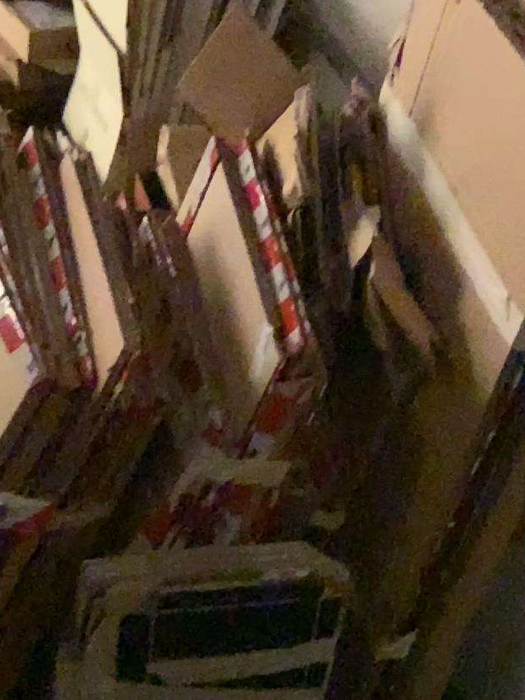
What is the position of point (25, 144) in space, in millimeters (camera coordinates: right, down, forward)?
(-380, -328, 2266)

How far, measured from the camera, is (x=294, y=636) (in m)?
2.08

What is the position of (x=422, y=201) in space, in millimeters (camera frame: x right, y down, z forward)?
(233, -215, 2008)

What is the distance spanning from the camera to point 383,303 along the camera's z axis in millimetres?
2009

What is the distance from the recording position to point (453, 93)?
1.96 metres

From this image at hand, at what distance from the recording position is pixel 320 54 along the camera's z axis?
2582 mm

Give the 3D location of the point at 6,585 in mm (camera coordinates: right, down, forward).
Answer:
(-386, 354, 2046)

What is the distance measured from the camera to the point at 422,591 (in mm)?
2068

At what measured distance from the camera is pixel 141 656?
6.48 ft

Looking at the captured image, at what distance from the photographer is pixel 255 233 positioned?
2.06 metres

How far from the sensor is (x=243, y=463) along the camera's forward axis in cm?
193

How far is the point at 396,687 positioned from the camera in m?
2.16
